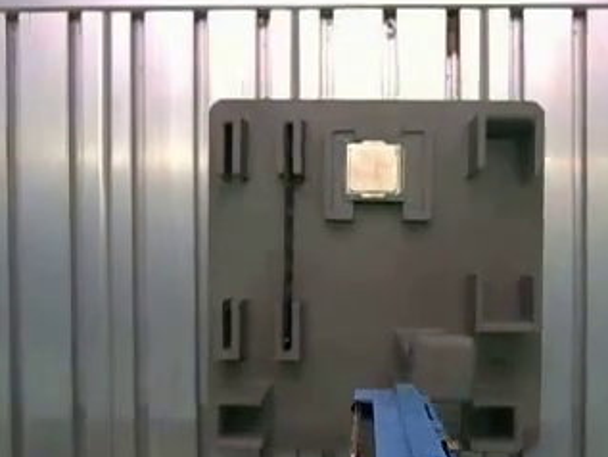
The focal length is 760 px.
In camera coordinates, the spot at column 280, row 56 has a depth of 492 mm.
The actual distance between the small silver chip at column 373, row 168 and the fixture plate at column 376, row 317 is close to 92 mm.
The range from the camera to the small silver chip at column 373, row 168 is 461 mm.
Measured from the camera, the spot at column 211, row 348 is 475 mm away.
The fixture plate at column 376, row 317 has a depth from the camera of 469 mm.
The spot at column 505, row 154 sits 467 mm from the camera.
